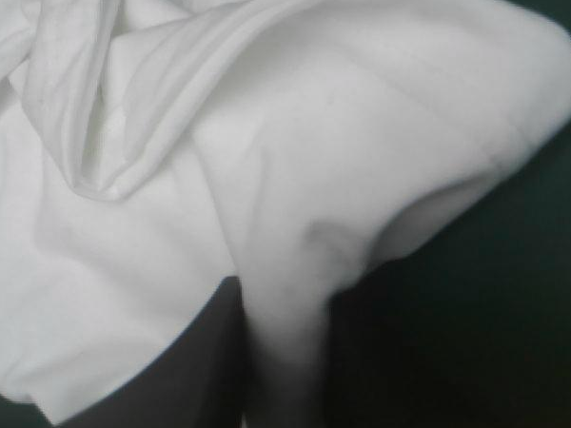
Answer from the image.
Query: I want to know how far the point at 453,176 is from the camera. [centimetres]
Result: 10.0 cm
Query: The point at 509,420 is it farther from camera than the point at 134,384? (yes/no)
Result: yes
Query: What depth does the camera see the point at 532,195 at? [centimetres]
Result: 9.3 cm
Query: Compute the depth of the point at 301,187 in camera coordinates. [centimetres]
Result: 11.1 cm
Query: Find out if the point at 304,230 is farther than 27 cm from the camera
(yes/no)
Result: no
Query: Need depth of the point at 334,337 from the camera. [centimetres]
Result: 10.4 cm
